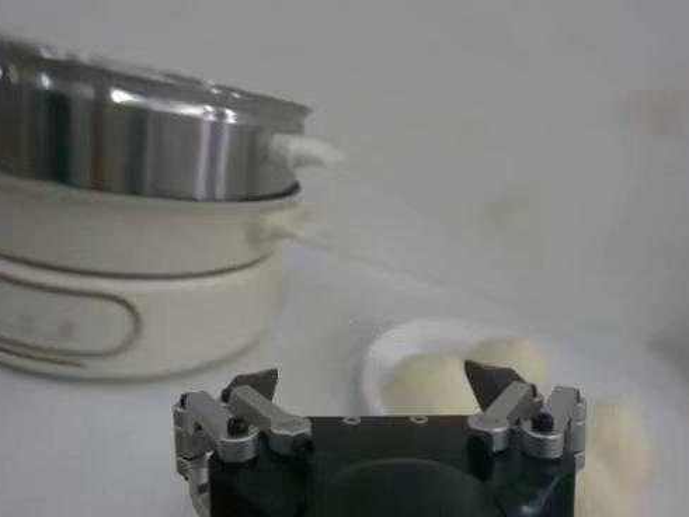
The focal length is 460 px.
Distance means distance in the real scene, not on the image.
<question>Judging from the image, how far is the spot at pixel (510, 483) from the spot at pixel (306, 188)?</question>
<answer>About 0.639 m apart.</answer>
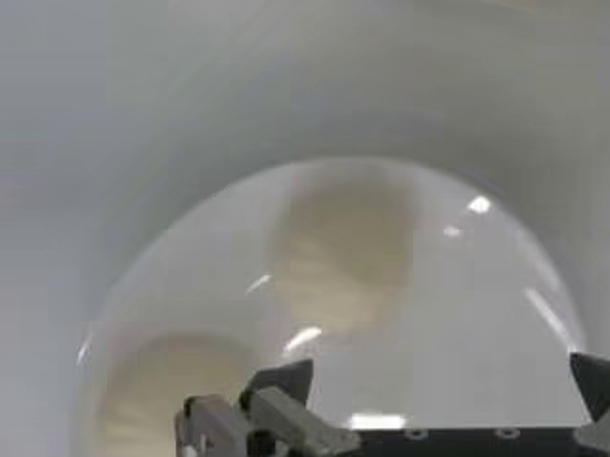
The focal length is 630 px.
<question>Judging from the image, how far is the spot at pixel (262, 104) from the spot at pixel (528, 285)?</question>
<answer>About 0.197 m apart.</answer>
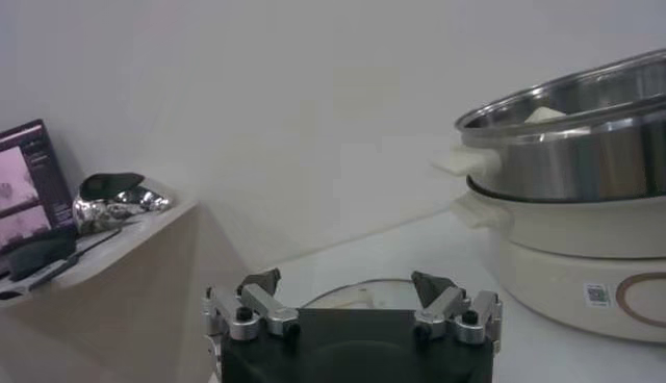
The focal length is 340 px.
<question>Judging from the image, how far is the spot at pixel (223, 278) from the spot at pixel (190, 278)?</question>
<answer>About 0.077 m apart.</answer>
